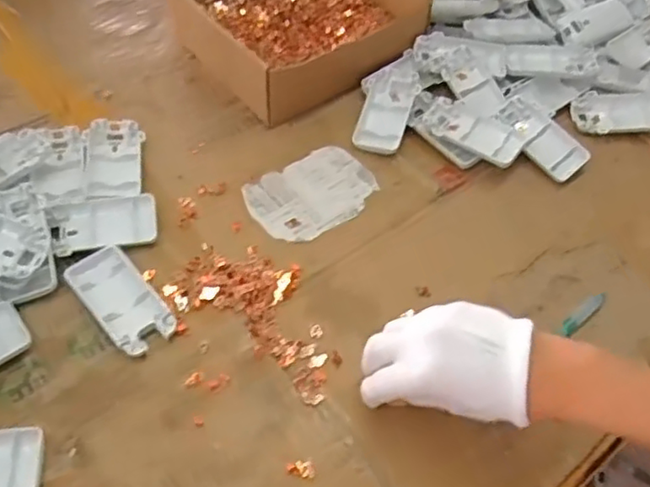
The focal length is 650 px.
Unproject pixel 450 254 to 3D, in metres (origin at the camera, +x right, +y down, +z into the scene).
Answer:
(0.107, 0.009, 0.551)

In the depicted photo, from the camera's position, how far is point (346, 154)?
0.61 meters

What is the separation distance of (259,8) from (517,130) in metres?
0.30

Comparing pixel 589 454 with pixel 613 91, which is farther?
pixel 613 91

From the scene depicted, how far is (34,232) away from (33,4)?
354mm

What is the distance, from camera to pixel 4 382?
460 mm

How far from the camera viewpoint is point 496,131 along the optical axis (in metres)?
0.61

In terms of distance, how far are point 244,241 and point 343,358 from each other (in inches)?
5.25

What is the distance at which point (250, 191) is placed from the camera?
1.893 ft

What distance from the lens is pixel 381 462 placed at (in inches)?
17.43

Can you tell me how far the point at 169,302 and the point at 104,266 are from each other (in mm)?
59

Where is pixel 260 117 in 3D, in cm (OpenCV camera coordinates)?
(-6.2, -12.2, 63.1)

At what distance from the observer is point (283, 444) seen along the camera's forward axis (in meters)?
0.45

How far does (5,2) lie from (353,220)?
46.8 cm

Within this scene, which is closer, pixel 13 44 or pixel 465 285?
pixel 465 285

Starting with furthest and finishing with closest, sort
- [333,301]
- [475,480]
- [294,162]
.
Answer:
[294,162] → [333,301] → [475,480]

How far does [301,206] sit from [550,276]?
0.725 ft

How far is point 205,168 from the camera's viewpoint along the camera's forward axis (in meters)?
0.59

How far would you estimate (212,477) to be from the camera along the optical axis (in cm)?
43.3

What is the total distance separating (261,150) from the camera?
0.61 metres

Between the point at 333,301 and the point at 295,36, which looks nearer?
the point at 333,301

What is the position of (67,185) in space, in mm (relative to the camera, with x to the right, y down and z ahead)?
(-219, -49, 554)

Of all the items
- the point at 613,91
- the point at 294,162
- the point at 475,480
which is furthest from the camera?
the point at 613,91
